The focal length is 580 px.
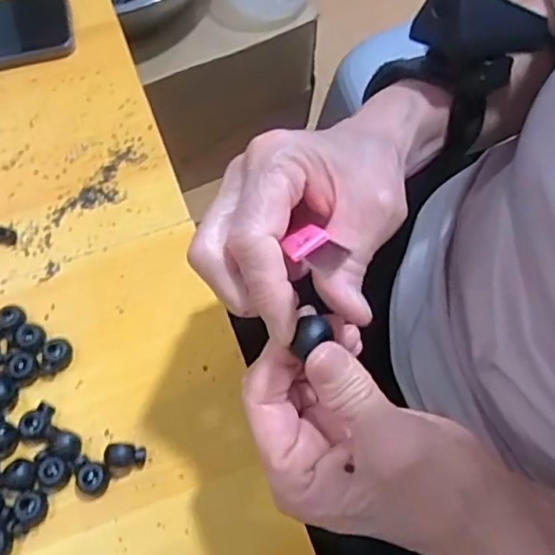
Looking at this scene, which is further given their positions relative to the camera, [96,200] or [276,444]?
[96,200]

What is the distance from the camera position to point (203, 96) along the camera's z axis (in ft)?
2.62

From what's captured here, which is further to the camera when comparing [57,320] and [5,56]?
[5,56]

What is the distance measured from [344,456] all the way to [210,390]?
138 mm

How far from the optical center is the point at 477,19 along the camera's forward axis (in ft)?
0.88

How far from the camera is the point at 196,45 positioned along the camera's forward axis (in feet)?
2.46

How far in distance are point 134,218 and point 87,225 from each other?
1.26 inches

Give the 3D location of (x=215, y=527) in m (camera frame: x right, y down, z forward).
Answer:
(-0.034, 0.135, 0.318)

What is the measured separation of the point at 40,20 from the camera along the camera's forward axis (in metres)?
0.45

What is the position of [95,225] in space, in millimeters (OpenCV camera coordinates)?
(-125, -35, 390)

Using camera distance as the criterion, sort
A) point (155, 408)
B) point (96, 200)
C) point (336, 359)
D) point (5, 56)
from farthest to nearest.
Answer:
point (5, 56) → point (96, 200) → point (155, 408) → point (336, 359)

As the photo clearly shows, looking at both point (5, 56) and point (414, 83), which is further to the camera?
point (5, 56)

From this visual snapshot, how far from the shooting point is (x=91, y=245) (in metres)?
0.38

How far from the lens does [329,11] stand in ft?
4.38

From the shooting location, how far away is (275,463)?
0.737 ft

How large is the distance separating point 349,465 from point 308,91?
759mm

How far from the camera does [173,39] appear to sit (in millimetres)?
761

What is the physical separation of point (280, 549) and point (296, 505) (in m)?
0.11

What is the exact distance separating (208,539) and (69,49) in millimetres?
371

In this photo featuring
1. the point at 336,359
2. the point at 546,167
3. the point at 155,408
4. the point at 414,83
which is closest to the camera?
the point at 336,359

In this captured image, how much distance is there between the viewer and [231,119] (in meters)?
0.88

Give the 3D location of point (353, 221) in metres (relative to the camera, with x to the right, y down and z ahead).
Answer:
(0.030, -0.023, 0.236)

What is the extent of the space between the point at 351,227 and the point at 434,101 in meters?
0.10
